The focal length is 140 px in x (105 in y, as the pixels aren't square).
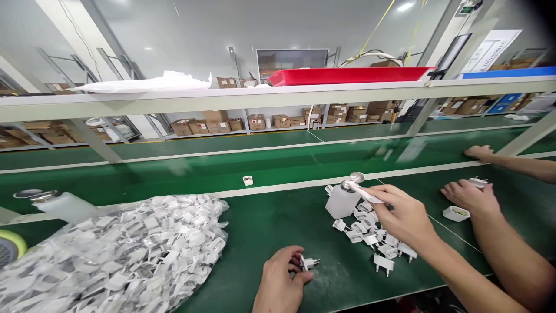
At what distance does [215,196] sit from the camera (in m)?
0.474

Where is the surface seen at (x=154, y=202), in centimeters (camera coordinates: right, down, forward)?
(-36.0, 18.4, 40.3)

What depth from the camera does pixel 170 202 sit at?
40.4 cm

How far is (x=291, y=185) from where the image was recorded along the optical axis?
1.639ft

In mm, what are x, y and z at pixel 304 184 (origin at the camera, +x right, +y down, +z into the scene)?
(107, 145, 506)

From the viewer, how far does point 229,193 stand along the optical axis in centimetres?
47.7

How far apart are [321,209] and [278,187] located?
6.72 inches

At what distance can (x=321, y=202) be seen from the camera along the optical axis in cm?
46.9

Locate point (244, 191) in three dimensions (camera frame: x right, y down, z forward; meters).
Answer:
(-0.110, 0.170, 0.479)

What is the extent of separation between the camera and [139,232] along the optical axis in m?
0.351

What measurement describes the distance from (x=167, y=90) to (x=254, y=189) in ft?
1.409

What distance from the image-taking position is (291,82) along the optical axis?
34.9 centimetres

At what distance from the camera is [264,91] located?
346 millimetres

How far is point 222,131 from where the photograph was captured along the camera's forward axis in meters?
3.128
